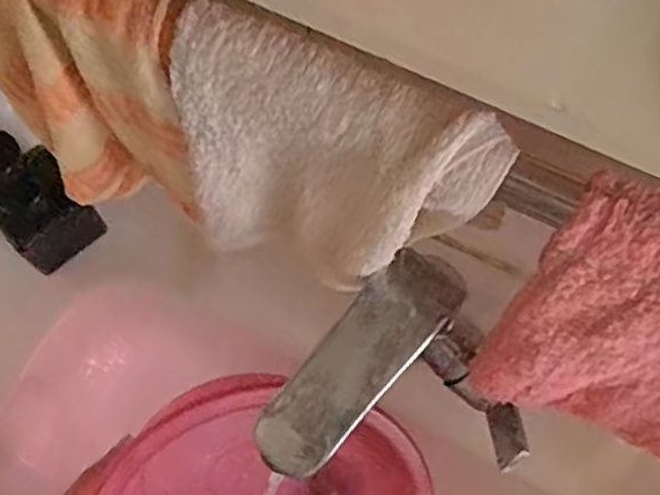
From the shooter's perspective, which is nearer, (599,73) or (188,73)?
(599,73)

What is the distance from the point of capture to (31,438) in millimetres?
552

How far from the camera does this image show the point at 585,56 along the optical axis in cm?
20.7

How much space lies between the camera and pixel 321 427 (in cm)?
32.7

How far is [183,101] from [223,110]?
0.018 meters

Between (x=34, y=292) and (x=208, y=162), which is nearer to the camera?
(x=208, y=162)

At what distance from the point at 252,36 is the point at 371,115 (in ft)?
0.181

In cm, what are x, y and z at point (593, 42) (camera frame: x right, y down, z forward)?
(7.2, -5.6, 20.7)

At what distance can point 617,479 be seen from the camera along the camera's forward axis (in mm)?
526

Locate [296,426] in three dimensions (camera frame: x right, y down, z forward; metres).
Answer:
(-0.016, 0.084, 0.327)

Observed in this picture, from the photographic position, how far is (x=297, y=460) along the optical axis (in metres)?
0.325

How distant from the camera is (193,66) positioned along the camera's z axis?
284 millimetres

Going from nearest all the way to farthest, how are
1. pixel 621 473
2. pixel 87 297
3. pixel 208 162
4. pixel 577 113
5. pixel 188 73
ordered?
pixel 577 113, pixel 188 73, pixel 208 162, pixel 621 473, pixel 87 297

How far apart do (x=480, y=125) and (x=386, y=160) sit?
0.036 meters

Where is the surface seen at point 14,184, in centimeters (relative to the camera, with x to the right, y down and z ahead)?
(-22.2, -4.4, 49.0)

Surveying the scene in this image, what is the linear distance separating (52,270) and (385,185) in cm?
37.4

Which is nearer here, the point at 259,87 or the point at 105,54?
the point at 259,87

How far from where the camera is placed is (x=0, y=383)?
0.554 metres

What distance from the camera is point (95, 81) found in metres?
0.332

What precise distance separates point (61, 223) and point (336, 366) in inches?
11.74

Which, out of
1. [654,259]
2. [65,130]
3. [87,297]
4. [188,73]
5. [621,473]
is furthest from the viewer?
[87,297]

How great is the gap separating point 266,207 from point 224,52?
0.096 metres

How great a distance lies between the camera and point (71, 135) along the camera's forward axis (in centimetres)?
38.4
